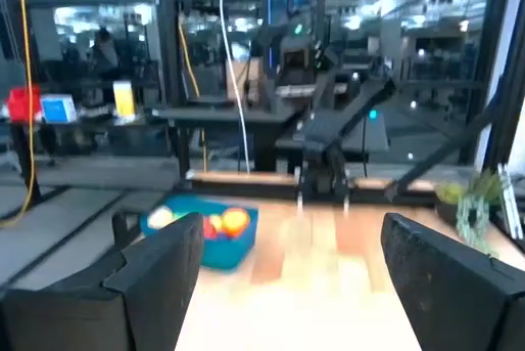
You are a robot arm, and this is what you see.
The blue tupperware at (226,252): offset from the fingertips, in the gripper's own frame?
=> 7.2 centimetres to the left; 24.6 centimetres down; 35.3 centimetres forward.
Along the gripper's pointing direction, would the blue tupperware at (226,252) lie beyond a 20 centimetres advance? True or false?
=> True.
